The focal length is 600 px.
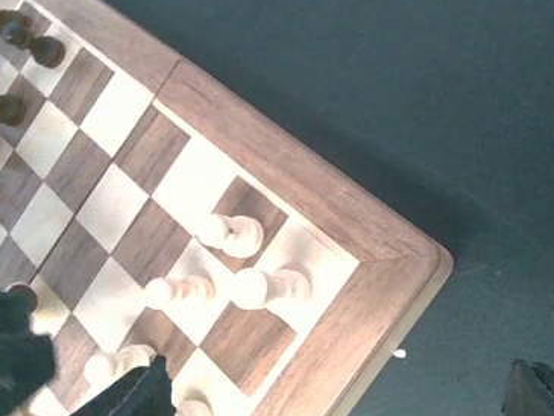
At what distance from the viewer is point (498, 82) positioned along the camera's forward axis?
220 mm

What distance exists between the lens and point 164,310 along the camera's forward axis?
0.789 ft

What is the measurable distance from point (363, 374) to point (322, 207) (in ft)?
0.20

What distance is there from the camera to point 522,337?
0.20 metres

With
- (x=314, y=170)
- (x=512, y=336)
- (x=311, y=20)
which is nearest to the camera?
(x=512, y=336)

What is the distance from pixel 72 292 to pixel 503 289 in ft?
0.59

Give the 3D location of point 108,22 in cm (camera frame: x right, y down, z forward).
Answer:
(-8.1, -9.0, 28.9)

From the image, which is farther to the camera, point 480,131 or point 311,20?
point 311,20

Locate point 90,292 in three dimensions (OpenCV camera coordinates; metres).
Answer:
(-0.079, 0.036, 0.260)

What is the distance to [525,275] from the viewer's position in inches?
7.96

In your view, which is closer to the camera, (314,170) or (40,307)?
(314,170)

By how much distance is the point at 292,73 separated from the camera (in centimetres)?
26.3

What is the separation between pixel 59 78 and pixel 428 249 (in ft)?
0.66

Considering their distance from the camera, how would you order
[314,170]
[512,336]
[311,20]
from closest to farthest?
1. [512,336]
2. [314,170]
3. [311,20]

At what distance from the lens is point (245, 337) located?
8.74 inches

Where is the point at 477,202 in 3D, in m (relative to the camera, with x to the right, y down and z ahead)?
(0.074, -0.002, 0.215)

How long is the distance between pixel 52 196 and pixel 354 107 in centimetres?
14.5

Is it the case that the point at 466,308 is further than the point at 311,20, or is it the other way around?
the point at 311,20

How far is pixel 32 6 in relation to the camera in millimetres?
319

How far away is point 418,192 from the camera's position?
22.6 cm

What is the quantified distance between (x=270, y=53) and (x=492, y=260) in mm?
135

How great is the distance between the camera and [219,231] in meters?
0.20

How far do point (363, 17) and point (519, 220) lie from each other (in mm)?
110
